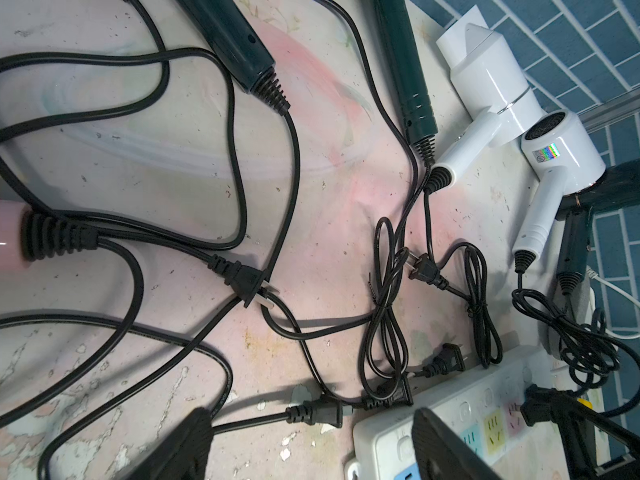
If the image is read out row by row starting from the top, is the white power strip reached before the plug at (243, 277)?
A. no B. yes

A. no

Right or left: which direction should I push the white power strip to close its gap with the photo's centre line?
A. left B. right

A. left

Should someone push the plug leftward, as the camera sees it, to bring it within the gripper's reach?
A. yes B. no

B. no

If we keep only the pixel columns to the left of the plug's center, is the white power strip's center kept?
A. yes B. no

B. no

